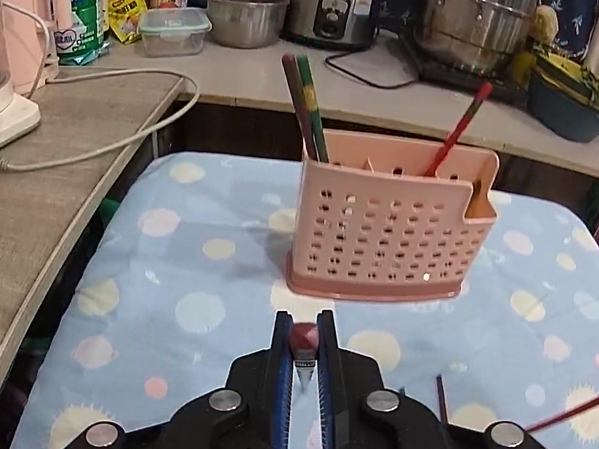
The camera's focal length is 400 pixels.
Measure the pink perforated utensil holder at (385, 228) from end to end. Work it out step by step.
Real size ≈ 15.8 cm
Endpoints: (384, 300), (405, 138)
Size in the image = √((405 - 384)² + (300 - 138)²) = 163 px
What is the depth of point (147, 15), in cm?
74.8
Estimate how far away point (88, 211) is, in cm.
34.9
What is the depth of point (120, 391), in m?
0.28
